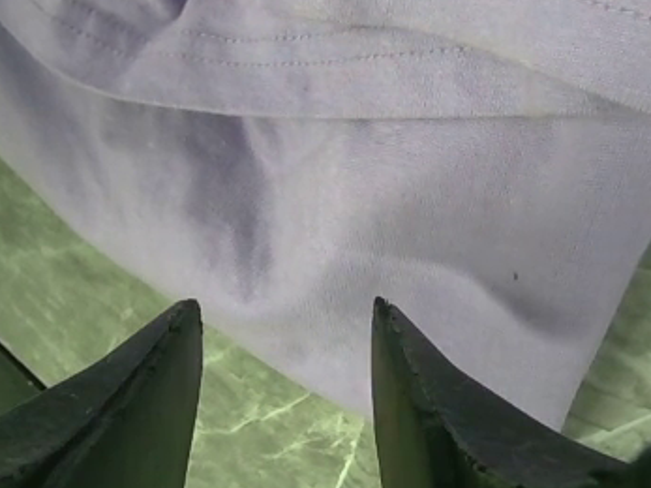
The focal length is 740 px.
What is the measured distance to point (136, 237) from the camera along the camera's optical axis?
22.3 centimetres

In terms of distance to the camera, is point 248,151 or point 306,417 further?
point 306,417

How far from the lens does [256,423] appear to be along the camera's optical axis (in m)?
0.284

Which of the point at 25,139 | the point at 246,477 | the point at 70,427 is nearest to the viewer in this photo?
the point at 70,427

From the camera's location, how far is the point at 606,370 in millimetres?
187

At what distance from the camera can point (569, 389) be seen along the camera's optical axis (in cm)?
17.5

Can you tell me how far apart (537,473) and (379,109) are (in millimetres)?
106

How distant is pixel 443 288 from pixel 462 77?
53mm

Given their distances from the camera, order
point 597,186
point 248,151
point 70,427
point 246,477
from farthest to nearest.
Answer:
1. point 246,477
2. point 248,151
3. point 597,186
4. point 70,427

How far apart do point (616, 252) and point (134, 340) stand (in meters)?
0.098

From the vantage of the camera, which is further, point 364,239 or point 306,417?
point 306,417

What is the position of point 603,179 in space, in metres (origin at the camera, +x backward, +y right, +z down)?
(-0.147, 0.055, -0.013)

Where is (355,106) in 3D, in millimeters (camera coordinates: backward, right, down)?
(-164, 7, -31)

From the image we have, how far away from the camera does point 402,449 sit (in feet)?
0.320

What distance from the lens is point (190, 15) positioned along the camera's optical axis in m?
0.191

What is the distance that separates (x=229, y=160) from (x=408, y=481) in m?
0.136

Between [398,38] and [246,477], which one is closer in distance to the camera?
[398,38]

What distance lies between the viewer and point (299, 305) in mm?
193

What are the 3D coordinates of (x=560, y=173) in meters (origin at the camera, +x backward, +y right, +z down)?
(-0.151, 0.048, -0.014)

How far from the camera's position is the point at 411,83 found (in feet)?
0.500

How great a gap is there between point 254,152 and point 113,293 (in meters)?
0.129

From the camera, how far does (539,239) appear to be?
0.160 meters

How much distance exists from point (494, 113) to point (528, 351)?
6.1cm
